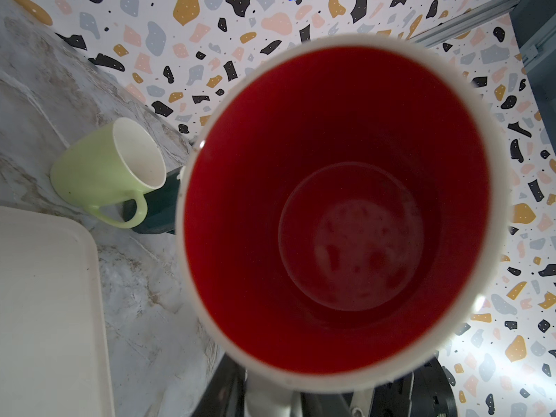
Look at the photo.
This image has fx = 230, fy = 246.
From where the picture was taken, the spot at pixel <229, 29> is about 46.1 centimetres away.
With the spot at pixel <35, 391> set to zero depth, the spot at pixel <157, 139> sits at 32.1 centimetres.
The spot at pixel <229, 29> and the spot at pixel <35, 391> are 55.3 centimetres apart.
